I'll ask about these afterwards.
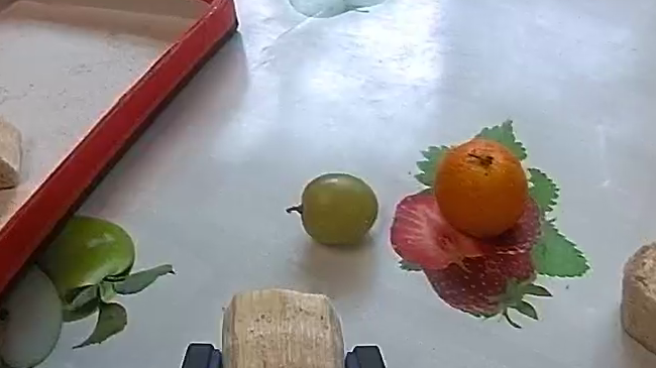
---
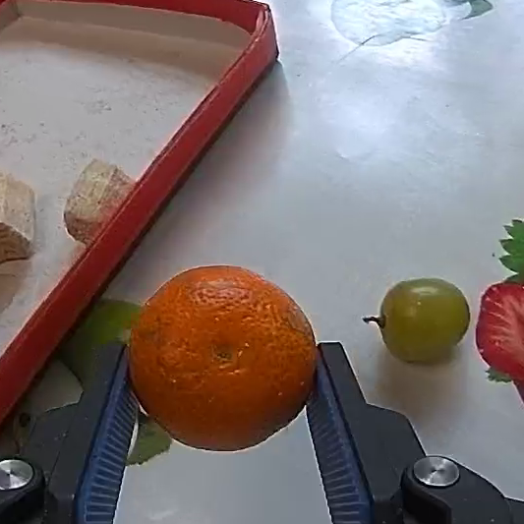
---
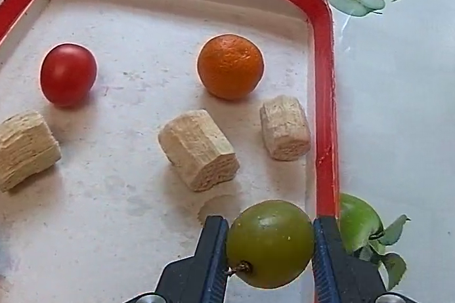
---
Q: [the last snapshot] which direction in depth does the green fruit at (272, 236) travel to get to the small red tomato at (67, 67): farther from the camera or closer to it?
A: farther
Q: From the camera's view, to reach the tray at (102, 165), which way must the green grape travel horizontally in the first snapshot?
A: left
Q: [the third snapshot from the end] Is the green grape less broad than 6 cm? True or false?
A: true
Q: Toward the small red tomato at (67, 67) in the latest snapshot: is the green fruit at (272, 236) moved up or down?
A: up
